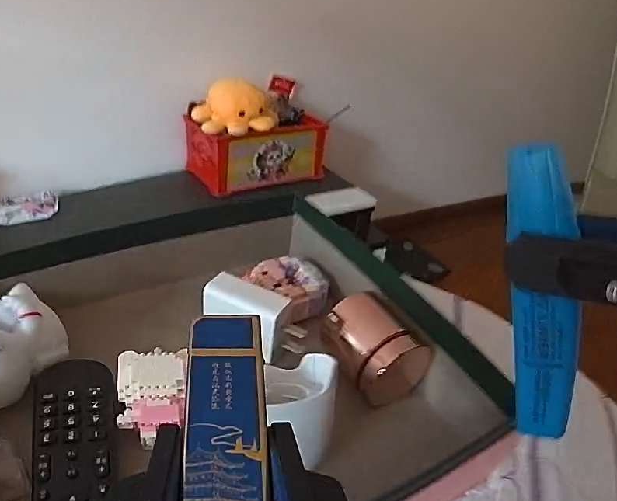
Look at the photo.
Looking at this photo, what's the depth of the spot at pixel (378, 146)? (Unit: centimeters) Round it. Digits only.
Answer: 170
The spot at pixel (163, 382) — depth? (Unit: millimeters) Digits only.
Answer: 227
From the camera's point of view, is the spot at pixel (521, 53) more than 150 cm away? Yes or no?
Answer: yes
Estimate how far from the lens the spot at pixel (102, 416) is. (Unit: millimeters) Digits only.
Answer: 211
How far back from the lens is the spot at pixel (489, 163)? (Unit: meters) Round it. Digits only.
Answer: 2.13
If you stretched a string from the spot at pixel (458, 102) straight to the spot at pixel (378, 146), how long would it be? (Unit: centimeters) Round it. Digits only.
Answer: 45
